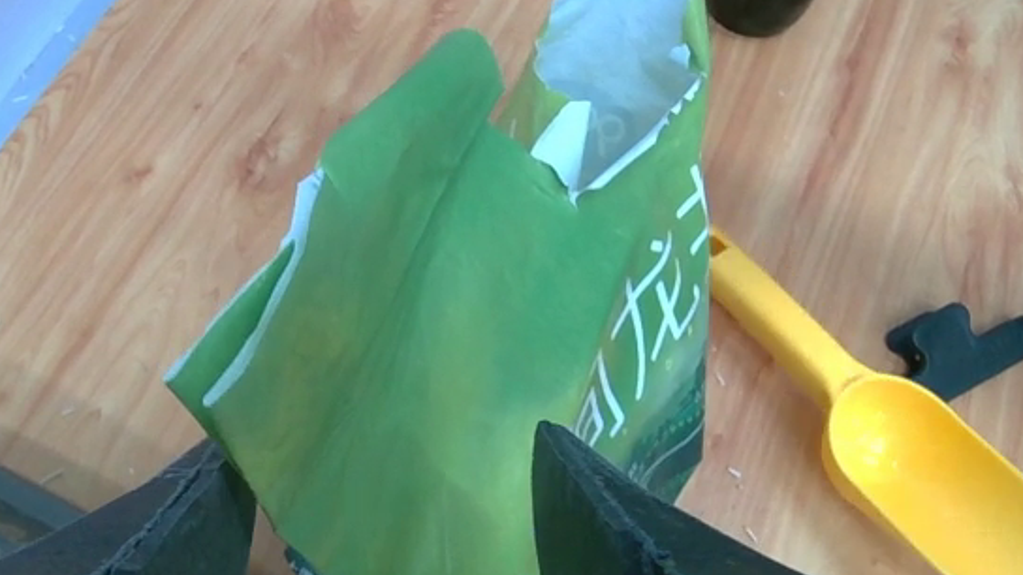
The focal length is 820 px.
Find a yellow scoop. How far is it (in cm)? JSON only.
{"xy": [920, 472], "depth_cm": 36.4}
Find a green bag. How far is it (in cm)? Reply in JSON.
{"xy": [471, 307], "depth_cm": 18.8}
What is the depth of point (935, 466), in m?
0.363
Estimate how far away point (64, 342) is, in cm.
44.1
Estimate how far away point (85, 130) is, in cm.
49.5
